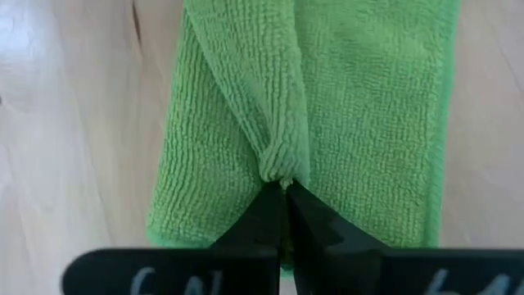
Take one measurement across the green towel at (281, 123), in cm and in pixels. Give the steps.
Real size ≈ 11.6 cm
Opposite edges: (166, 123), (446, 123)
Apparent size = 446 − 166 = 280 px
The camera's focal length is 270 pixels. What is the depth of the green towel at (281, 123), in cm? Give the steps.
Distance from the camera = focal length × real size ÷ apparent size = 270 × 11.6 ÷ 280 = 11.2 cm
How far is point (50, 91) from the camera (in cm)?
13.8
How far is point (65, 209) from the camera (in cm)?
13.3
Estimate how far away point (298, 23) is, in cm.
11.4
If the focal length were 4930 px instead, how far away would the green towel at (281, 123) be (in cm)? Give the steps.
Distance from the camera = focal length × real size ÷ apparent size = 4930 × 11.6 ÷ 280 = 204.2 cm
